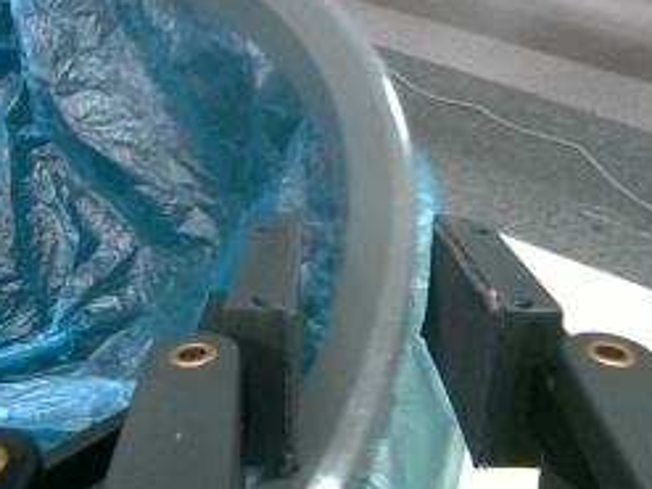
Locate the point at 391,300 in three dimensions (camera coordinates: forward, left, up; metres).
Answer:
(0.086, -0.010, -0.008)

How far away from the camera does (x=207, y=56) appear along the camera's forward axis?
0.17 meters

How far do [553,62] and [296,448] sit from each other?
176.9cm

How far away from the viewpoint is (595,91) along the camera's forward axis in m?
1.55

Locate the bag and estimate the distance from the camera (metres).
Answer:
[19,170], 0.208 metres

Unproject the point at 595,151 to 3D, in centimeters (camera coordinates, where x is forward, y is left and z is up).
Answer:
(140.8, -65.8, 22.7)

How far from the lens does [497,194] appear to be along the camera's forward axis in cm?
132.3

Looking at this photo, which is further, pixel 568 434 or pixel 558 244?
pixel 558 244

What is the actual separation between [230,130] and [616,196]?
4.409 ft

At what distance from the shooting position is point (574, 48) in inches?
65.67

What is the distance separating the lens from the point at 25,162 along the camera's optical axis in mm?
207

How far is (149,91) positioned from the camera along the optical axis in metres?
0.19

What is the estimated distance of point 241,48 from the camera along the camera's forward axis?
6.33 inches

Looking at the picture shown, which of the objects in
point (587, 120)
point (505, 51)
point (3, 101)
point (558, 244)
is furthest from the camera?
point (505, 51)

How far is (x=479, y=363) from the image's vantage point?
7.5 cm

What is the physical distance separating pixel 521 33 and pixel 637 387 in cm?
185.8

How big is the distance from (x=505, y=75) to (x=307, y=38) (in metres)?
1.60

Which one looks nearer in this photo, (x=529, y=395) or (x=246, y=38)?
(x=529, y=395)
